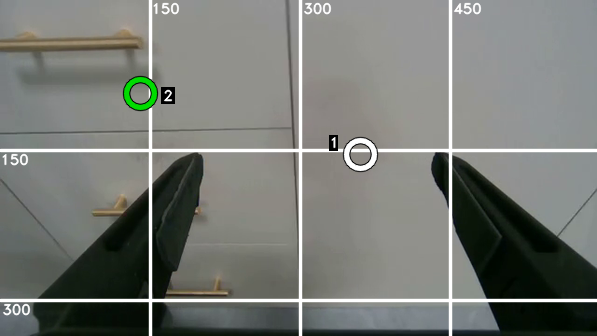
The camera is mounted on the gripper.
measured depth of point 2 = 31.0 centimetres
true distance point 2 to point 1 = 25.1 centimetres
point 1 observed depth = 37.1 centimetres
